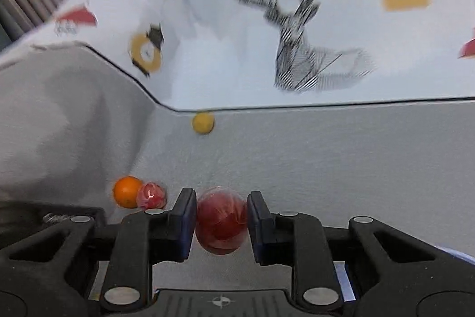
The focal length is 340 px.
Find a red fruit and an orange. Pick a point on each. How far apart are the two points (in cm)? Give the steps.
Red fruit: pixel (221, 222), depth ≈ 13.2 cm
Orange: pixel (126, 188), depth ≈ 35.8 cm
Gap across the image ≈ 11.2 cm
Depth gap = 35.8 - 13.2 = 22.6 cm
Straight-line distance = sqrt(gap across the image^2 + depth gap^2) = sqrt(11.2^2 + 22.6^2) = 25.2 cm
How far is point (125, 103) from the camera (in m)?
0.405
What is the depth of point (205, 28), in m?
0.503
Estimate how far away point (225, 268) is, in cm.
28.0
